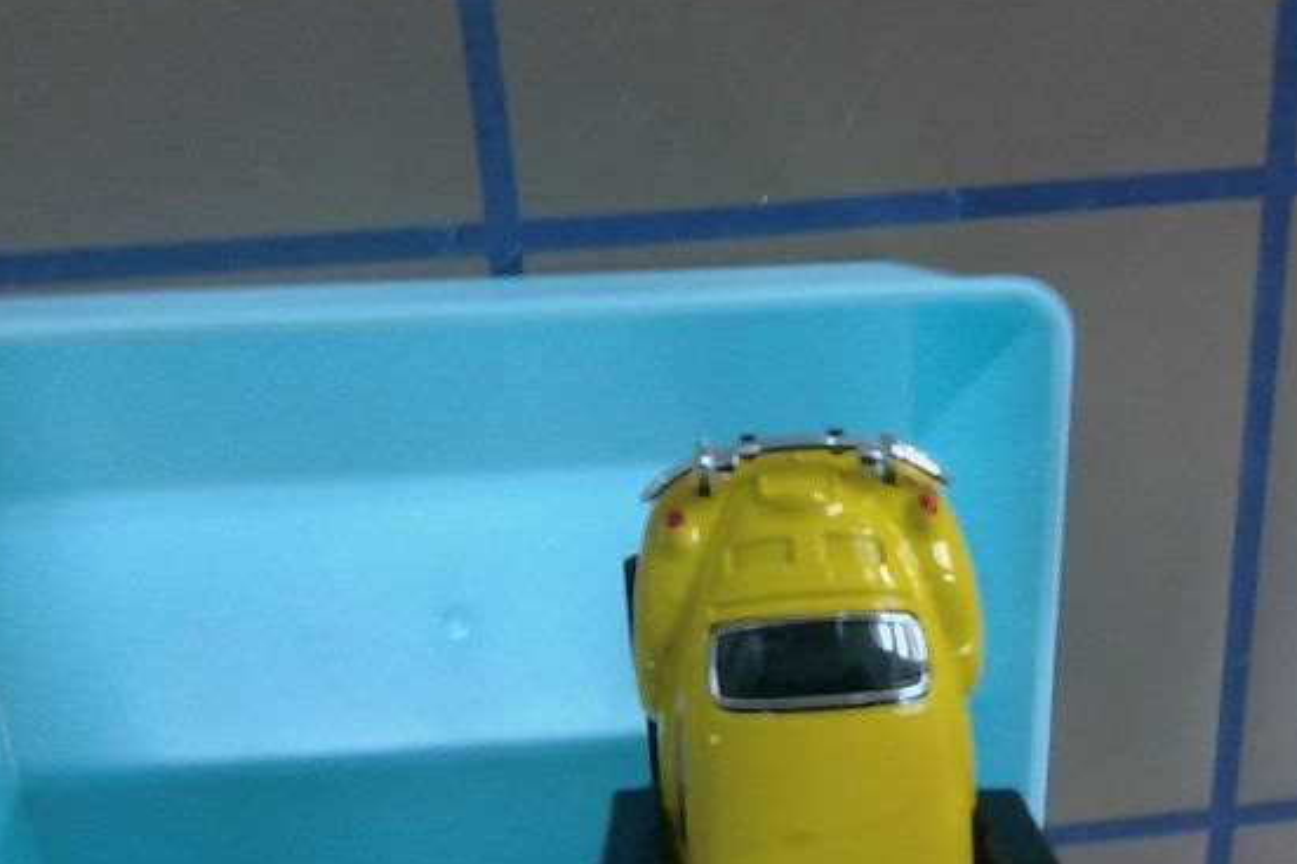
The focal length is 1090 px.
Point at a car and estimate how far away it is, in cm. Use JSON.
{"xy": [806, 601], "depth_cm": 13.6}
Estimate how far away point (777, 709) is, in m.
0.133
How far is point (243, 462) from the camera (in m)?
0.334
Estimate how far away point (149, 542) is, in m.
0.339
